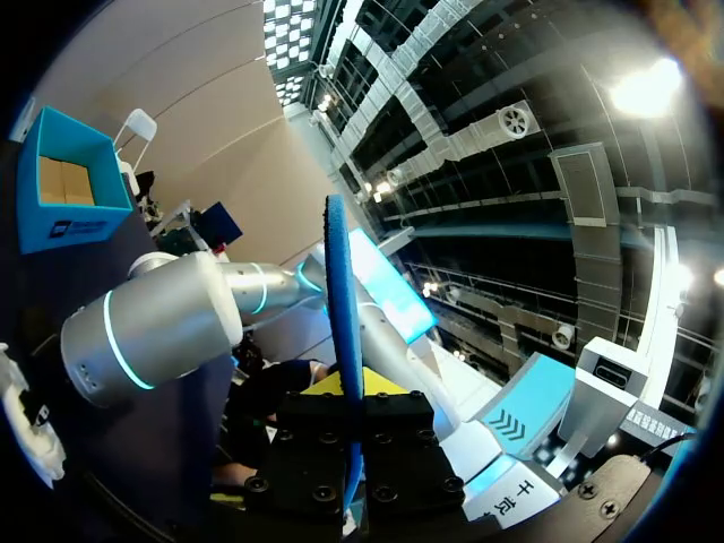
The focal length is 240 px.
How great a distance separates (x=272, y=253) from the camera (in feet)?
6.854

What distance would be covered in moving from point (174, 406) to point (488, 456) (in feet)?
2.398

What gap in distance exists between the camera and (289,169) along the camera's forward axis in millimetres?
2113

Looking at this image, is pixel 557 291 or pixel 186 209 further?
pixel 557 291

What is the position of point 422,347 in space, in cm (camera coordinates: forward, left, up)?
(238.0, -65.8, -74.2)

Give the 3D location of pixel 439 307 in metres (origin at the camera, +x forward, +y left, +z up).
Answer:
(9.371, -3.255, -1.226)

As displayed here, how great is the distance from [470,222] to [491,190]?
117.1 cm

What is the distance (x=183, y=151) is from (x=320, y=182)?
4.992 ft

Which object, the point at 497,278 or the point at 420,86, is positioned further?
the point at 497,278

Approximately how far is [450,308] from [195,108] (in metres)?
9.609

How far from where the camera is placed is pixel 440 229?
700.8 cm

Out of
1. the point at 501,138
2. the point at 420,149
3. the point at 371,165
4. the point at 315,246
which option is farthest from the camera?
the point at 371,165

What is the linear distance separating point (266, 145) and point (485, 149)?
4.495 meters

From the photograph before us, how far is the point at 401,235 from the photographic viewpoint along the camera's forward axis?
8288mm

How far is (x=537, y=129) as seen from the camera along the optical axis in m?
2.854

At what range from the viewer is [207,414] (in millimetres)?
499

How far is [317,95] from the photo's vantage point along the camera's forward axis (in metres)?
7.018

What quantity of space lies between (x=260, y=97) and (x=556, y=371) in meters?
3.780

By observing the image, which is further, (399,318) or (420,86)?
(420,86)

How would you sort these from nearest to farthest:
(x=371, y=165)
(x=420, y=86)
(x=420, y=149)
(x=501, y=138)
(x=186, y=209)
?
(x=186, y=209), (x=501, y=138), (x=420, y=86), (x=420, y=149), (x=371, y=165)

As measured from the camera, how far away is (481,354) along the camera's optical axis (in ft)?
25.906

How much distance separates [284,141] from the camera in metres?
2.087

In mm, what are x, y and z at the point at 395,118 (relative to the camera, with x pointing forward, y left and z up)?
(5736, -1021, 4566)
